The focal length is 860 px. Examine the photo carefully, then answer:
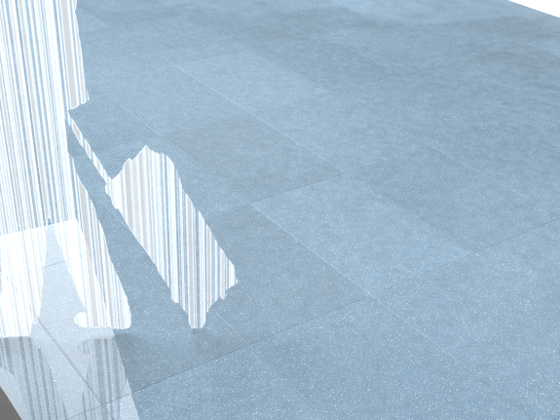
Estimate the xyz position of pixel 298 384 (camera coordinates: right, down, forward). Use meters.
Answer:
(0.05, 0.51, 2.50)

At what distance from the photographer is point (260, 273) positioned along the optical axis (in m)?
3.00

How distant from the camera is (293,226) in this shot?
3278 millimetres

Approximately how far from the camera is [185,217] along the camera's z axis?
2.51 metres

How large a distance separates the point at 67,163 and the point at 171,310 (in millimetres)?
659

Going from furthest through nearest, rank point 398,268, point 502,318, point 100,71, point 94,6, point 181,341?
point 94,6
point 100,71
point 398,268
point 502,318
point 181,341

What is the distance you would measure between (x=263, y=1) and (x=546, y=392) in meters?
3.87

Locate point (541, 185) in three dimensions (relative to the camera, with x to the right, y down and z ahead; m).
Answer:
(1.09, -0.10, 3.64)

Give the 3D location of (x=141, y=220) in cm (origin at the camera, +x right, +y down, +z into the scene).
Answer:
(-40, 3, 249)

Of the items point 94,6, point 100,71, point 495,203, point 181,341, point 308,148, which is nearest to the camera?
point 181,341

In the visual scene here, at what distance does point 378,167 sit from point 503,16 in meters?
2.42

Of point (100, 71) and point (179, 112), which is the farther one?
point (100, 71)

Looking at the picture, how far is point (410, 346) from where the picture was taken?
105 inches

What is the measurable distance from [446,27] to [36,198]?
11.9 feet

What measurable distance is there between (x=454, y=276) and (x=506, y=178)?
0.83 metres

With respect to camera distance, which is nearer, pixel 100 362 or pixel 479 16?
pixel 100 362

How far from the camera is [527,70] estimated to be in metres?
4.81

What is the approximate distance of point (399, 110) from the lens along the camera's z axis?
4.27 meters

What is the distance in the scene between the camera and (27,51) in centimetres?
221

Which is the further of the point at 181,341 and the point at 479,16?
the point at 479,16

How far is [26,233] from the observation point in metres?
2.47

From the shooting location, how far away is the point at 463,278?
9.90ft

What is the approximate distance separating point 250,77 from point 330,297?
6.54 ft
